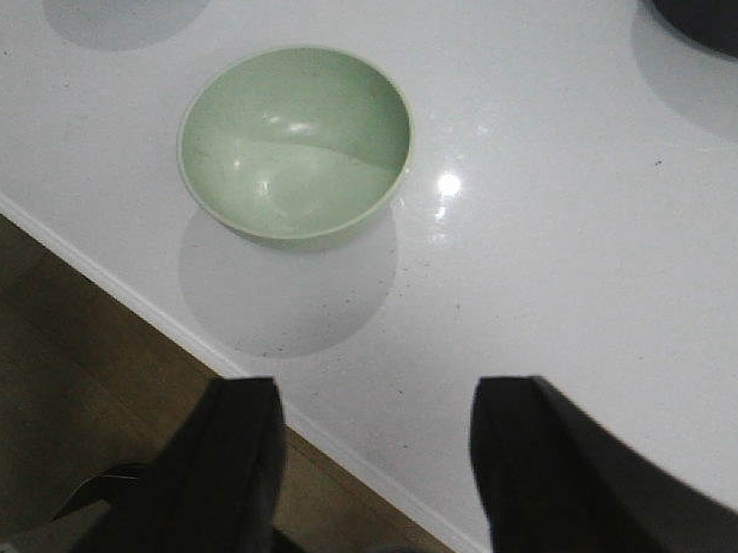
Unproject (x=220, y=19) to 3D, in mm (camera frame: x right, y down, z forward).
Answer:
(-114, -197, 449)

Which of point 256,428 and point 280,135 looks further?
point 280,135

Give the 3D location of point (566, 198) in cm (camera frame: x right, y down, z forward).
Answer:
(12.7, -5.0, 38.1)

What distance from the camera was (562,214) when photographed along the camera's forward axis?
37.7cm

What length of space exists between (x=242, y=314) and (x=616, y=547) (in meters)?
0.30

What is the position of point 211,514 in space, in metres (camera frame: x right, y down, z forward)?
(-0.021, 0.031, 0.078)

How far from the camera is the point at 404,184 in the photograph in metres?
0.39

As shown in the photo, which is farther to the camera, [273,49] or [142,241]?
[142,241]

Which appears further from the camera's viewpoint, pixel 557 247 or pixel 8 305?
pixel 8 305

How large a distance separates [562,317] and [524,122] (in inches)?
5.61

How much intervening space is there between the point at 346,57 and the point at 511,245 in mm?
152

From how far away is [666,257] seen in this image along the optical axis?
0.36m

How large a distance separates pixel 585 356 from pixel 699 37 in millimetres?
264

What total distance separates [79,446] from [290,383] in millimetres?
874

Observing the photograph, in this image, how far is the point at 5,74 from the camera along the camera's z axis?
0.43m

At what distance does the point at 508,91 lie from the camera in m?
0.42

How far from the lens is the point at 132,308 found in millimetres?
357

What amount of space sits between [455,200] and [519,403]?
0.29m

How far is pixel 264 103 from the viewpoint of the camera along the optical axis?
14.33 inches

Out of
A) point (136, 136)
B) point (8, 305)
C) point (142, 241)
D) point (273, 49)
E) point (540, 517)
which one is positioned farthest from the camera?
point (8, 305)

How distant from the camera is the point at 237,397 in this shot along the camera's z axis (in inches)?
4.08

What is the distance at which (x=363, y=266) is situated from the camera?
14.27 inches

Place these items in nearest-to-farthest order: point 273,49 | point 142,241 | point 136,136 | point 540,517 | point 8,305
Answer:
point 540,517 → point 273,49 → point 142,241 → point 136,136 → point 8,305
